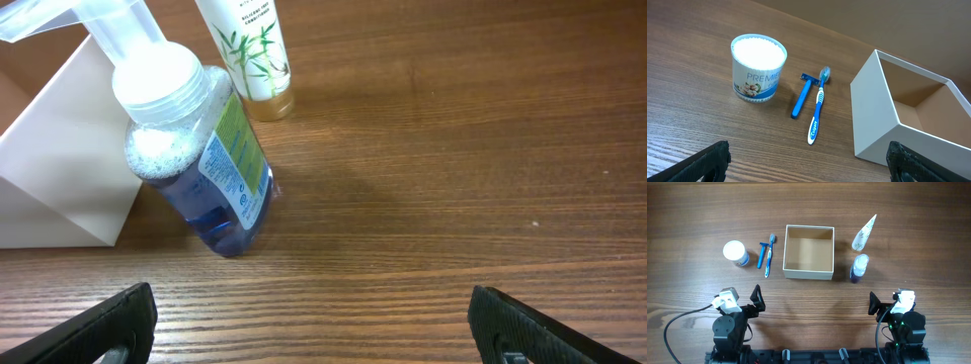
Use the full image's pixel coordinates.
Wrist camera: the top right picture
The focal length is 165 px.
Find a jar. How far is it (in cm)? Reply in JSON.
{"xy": [759, 68], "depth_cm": 22.2}
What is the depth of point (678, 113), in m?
0.221
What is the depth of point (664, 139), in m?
0.197
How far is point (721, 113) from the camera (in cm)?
24.2
